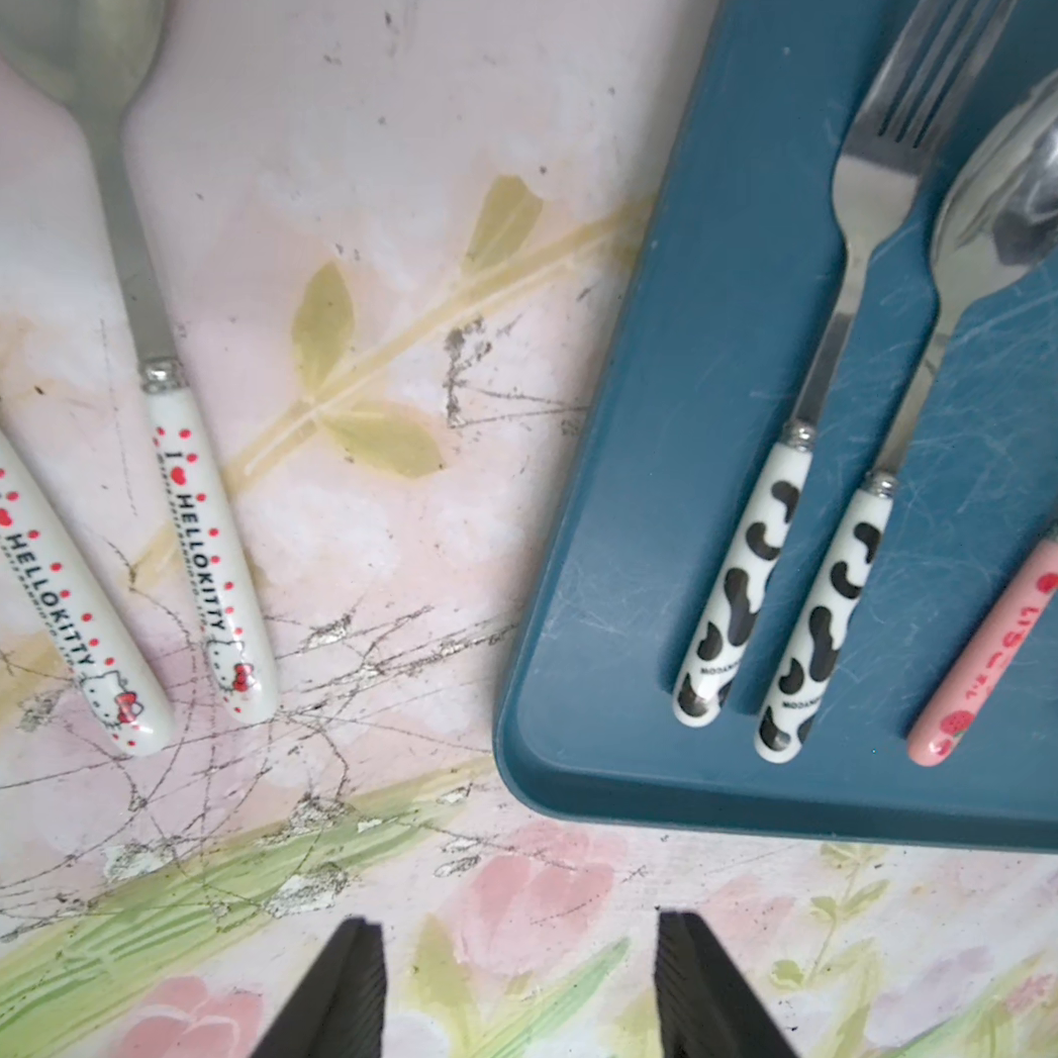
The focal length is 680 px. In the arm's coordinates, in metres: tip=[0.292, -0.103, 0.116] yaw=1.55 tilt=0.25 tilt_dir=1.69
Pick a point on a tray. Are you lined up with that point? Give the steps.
Tray: pixel (1021, 410)
Going straight down, the gripper lands at: (431, 605)
Gap right in the image ≈ 0.169 m
Gap up in the image ≈ 0.044 m
Image right, in the arm's axes = (cos(yaw), sin(yaw)) = (cos(1.55), sin(1.55)) = (0.021, 1.000)
Image up, in the arm's axes = (-sin(yaw), cos(yaw)) = (-1.000, 0.021)
Move = gap right × image right + gap up × image up = 0.169 × (0.021, 1.000) + 0.044 × (-1.000, 0.021) = (-0.040, 0.170) m
Goal = tip + move = (0.292, -0.103) + (-0.040, 0.170) = (0.252, 0.067) m
Distance to move = √((-0.040)² + 0.170²) = 0.175 m
Lined up (within 0.02 m)? 0.175 ≥ 0.02, so no
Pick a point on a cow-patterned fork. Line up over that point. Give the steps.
Cow-patterned fork: pixel (940, 52)
Going straight down, the gripper lands at: (431, 605)
Gap right in the image ≈ 0.111 m
Gap up in the image ≈ 0.119 m
Image right, in the arm's axes = (cos(yaw), sin(yaw)) = (cos(1.55), sin(1.55)) = (0.021, 1.000)
Image up, in the arm's axes = (-sin(yaw), cos(yaw)) = (-1.000, 0.021)
Move = gap right × image right + gap up × image up = 0.111 × (0.021, 1.000) + 0.119 × (-1.000, 0.021) = (-0.117, 0.113) m
Goal = tip + move = (0.292, -0.103) + (-0.117, 0.113) = (0.175, 0.010) m
Distance to move = √((-0.117)² + 0.113²) = 0.163 m
Lined up to begin with (within 0.02 m)? 0.163 ≥ 0.02, so no
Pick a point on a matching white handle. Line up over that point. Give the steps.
Matching white handle: pixel (118, 683)
Going straight down, the gripper lands at: (431, 605)
Gap right in the image ≈ -0.077 m
Gap up in the image ≈ -0.006 m
Image right, in the arm's axes = (cos(yaw), sin(yaw)) = (cos(1.55), sin(1.55)) = (0.021, 1.000)
Image up, in the arm's axes = (-sin(yaw), cos(yaw)) = (-1.000, 0.021)
Move = gap right × image right + gap up × image up = -0.077 × (0.021, 1.000) + (-0.006) × (-1.000, 0.021) = (0.004, -0.077) m
Goal = tip + move = (0.292, -0.103) + (0.004, -0.077) = (0.296, -0.180) m
Distance to move = √(0.004² + (-0.077)²) = 0.077 m
Lined up to begin with (within 0.02 m)? 0.077 ≥ 0.02, so no
